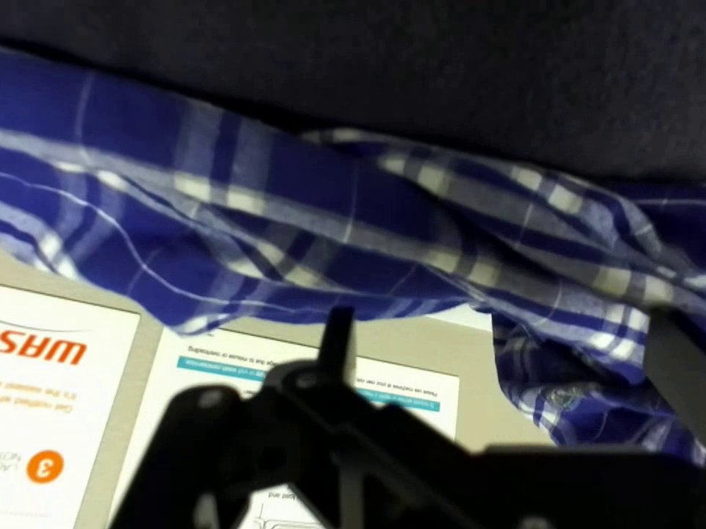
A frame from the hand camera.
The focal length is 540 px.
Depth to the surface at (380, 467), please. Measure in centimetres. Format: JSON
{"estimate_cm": 8.6}
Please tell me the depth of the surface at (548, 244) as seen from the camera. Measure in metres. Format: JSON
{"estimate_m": 0.150}
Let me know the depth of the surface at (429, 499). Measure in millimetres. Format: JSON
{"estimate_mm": 77}
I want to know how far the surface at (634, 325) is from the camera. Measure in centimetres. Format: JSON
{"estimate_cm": 15.1}
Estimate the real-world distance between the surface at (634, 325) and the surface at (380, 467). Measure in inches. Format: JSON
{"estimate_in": 4.0}
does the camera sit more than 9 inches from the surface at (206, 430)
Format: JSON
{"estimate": false}
